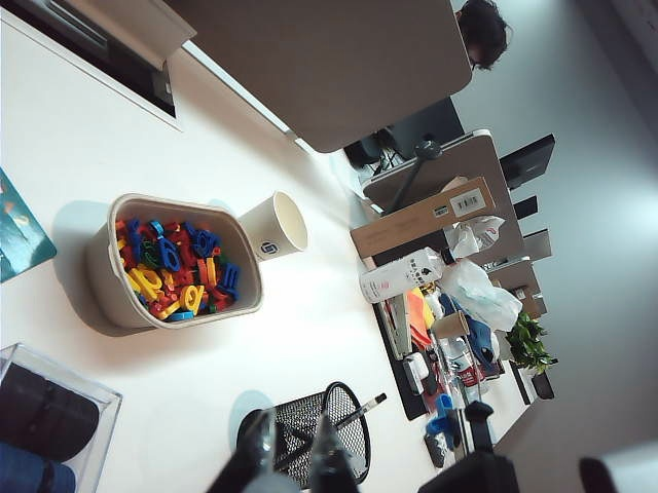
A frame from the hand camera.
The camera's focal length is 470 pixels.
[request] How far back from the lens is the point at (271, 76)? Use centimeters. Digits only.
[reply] 70.8
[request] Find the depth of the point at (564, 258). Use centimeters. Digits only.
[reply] 390.8
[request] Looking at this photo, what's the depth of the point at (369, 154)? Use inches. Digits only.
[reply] 49.4
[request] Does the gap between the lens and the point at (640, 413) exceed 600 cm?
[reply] No.
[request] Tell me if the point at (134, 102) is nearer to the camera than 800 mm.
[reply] Yes.
